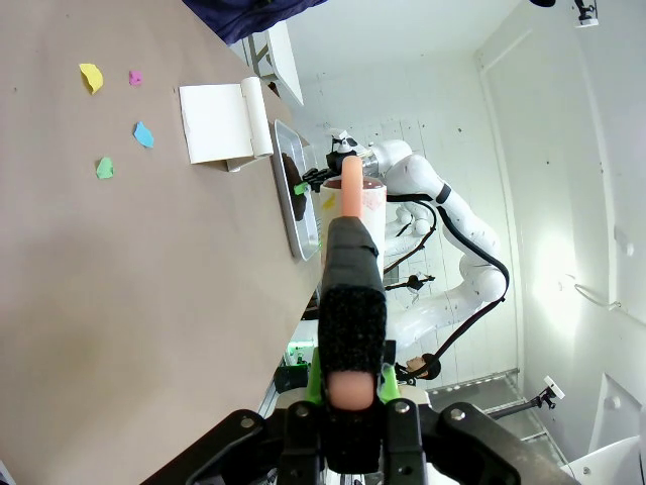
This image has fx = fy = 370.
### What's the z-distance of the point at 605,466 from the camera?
Estimated at 27 cm.

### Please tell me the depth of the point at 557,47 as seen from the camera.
Looks like 197 cm.

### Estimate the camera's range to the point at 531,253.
327 cm from the camera.

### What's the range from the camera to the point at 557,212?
The point at 557,212 sits about 264 cm away.

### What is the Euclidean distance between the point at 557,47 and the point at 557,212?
About 136 cm apart.

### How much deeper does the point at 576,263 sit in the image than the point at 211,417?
About 210 cm further away.

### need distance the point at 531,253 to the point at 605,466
Around 349 cm.

